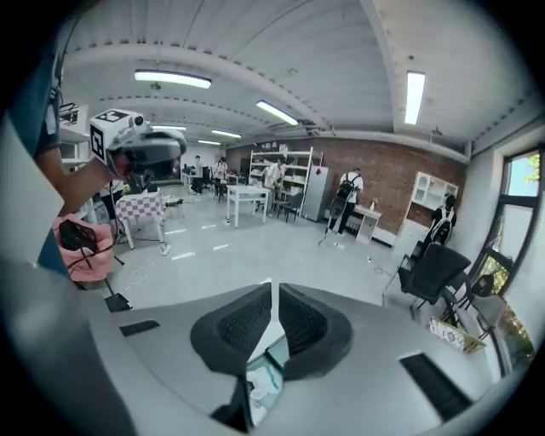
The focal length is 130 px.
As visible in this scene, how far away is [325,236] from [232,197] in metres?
2.603

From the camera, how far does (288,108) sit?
127.78 inches

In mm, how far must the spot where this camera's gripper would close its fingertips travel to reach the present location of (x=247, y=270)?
1973

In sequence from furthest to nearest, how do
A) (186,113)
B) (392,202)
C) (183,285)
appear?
(186,113), (392,202), (183,285)

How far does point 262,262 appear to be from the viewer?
2.105 meters

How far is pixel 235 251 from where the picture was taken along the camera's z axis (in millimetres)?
2273

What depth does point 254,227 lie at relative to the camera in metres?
3.301

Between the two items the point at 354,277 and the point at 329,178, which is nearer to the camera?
the point at 354,277

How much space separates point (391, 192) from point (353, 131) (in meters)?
2.170

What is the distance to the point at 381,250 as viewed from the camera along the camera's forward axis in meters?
2.926

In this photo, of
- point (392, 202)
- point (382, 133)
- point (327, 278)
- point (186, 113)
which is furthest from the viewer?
point (186, 113)

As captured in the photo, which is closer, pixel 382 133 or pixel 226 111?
pixel 382 133

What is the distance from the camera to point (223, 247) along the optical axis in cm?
233.9

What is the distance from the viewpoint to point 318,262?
89.22 inches

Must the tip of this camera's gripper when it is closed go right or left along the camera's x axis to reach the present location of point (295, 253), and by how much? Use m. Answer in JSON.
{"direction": "right", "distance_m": 0.401}

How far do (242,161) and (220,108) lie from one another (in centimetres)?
358.1

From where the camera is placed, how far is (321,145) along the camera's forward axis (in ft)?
14.427

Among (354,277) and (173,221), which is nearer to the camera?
(354,277)

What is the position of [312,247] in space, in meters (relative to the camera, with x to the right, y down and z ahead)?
(0.841, 0.611, 2.768)

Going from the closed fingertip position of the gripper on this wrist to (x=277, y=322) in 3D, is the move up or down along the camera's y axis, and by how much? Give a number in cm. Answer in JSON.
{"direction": "down", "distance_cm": 103.6}

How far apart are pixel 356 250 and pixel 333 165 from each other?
3113mm

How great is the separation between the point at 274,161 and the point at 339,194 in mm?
3732

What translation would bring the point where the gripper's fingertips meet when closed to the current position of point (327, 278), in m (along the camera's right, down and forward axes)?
(0.845, 0.892, 1.774)

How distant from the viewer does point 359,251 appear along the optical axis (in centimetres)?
278.8

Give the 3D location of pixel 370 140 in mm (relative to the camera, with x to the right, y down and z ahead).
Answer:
(3046, -2541, 3158)

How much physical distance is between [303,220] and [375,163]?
3011 millimetres

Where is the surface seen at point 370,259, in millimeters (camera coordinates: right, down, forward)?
(2172, 903, 2500)
